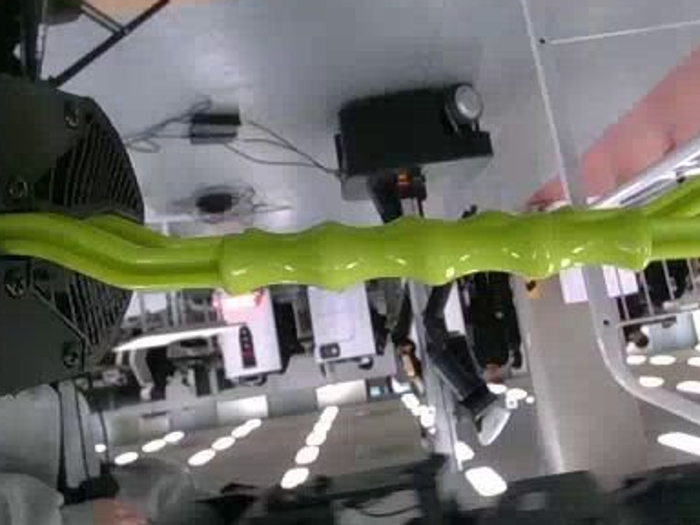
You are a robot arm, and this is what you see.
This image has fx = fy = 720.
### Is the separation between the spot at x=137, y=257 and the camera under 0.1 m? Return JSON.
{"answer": false}

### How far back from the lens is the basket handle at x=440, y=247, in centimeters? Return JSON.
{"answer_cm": 16.1}

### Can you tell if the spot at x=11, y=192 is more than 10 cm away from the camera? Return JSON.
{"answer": true}

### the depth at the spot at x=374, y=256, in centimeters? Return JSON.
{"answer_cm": 16.2}

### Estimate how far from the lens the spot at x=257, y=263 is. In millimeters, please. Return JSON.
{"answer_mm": 165}

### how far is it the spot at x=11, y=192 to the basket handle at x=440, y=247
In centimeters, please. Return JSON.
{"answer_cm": 9.4}

